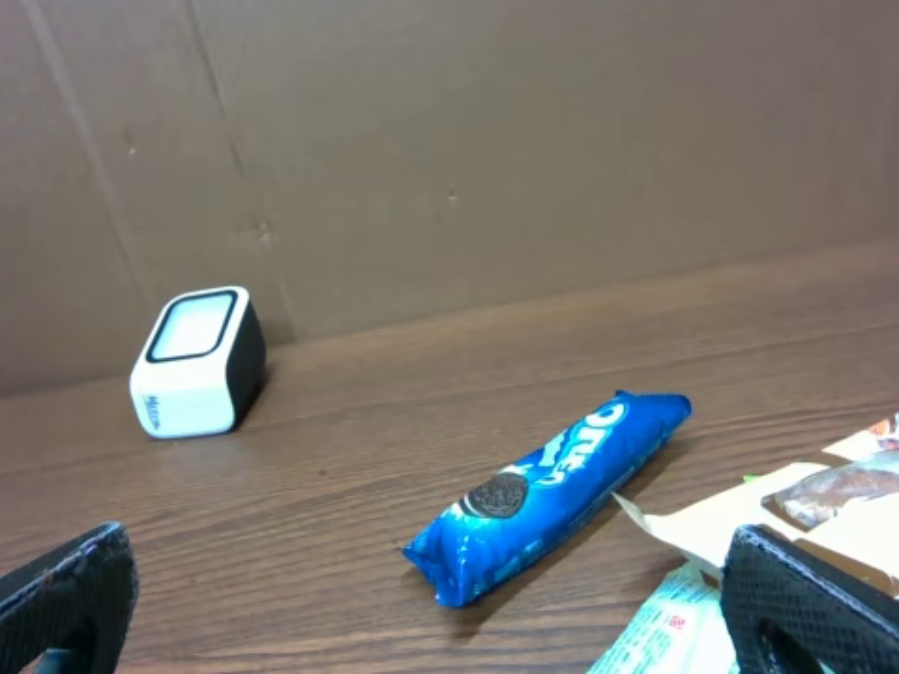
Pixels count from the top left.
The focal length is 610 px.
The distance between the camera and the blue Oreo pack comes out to 319 millimetres.
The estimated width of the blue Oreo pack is 51 millimetres.
